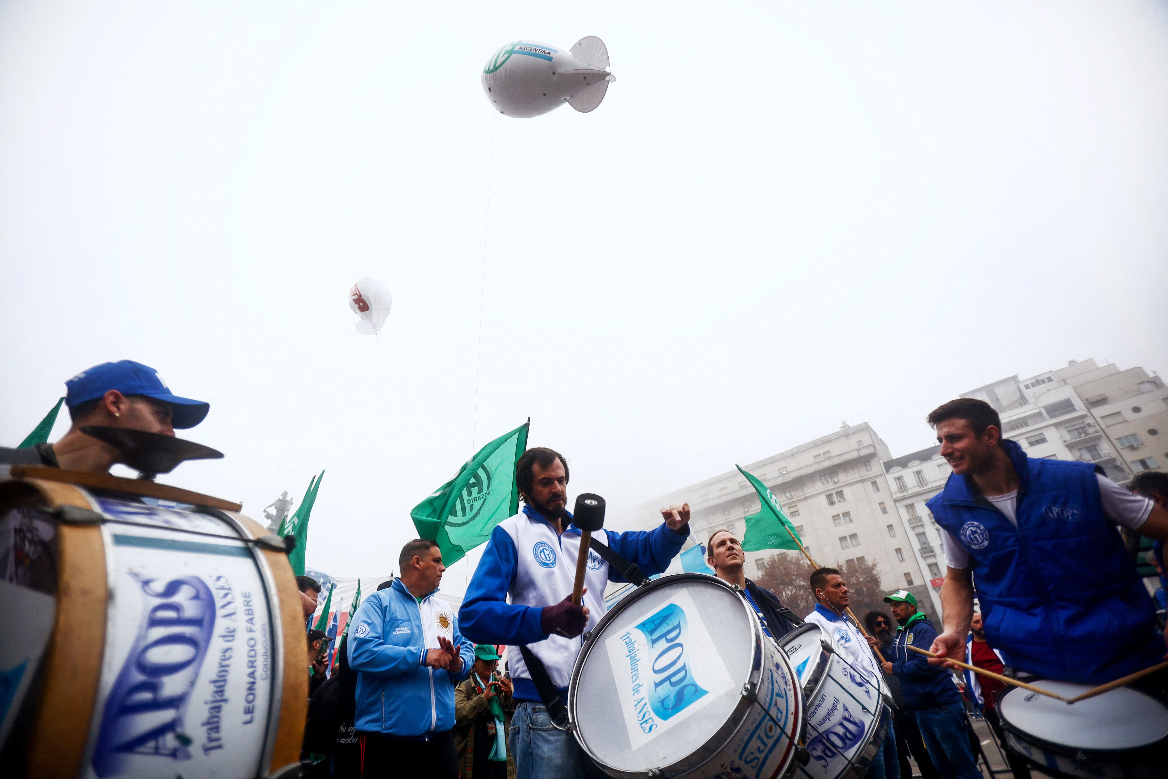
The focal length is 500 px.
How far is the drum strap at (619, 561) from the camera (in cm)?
257.2
